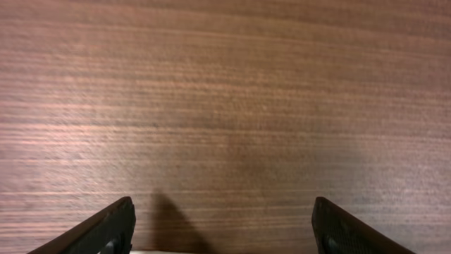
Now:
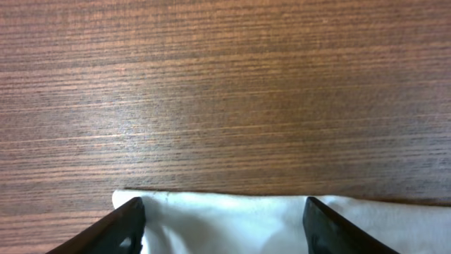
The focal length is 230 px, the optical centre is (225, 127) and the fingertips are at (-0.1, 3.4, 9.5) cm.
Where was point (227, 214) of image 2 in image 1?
out of view
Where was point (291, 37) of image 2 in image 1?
[237, 117]
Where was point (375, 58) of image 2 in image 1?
[300, 141]
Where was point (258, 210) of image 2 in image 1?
out of view
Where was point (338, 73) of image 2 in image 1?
[272, 151]
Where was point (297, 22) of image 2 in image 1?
[243, 106]
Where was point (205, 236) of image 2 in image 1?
out of view
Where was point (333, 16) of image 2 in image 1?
[271, 105]
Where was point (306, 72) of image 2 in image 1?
[248, 148]
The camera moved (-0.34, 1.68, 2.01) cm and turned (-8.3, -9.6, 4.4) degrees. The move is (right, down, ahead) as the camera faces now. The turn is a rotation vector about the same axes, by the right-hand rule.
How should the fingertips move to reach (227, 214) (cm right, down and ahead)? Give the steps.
Same point in image 1: out of view, so can't triangulate
Depth ≈ 10.3 cm
Right of the camera = (x − centre x) × depth / focal length = (227 − 225) × 10.3 / 230 = 0.1 cm
Down from the camera = (y − centre y) × depth / focal length = (214 − 127) × 10.3 / 230 = 3.9 cm
Offset = (right, down, depth) − fingertips = (0.1, 3.9, 10.3) − (-0.1, 3.4, 9.5) = (0.2, 0.5, 0.8) cm
Would closing now pinch that exact spot? yes
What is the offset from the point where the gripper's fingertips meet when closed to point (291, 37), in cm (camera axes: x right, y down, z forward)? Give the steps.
Same point in image 1: (237, 117)
Lens distortion: small
With the camera's turn undone = (237, 117) rotated by (8.3, 9.6, -4.4) degrees = (275, 80)
Disparity in y = 80 − 37 = 43 px
Pixels from centre = 80 − 127 = -47 px
Depth = (focal length × move down − pixels from centre × move ahead) / disparity = (230 × 1.68 − (-47) × 2.01) / 43 = (386.4 − (-94.47)) / 43 = 480.87 / 43 = 11.2 cm
Right of the camera = (x − centre x) × depth / focal length = (291 − 225) × 11.2 / 230 = 3.2 cm
Down from the camera = (y − centre y) × depth / focal length = (37 − 127) × 11.2 / 230 = -4.4 cm
Offset = (right, down, depth) − fingertips = (3.2, -4.4, 11.2) − (-0.1, 3.4, 9.5) = (3.3, -7.8, 1.7) cm
Would closing now pinch that exact spot? no
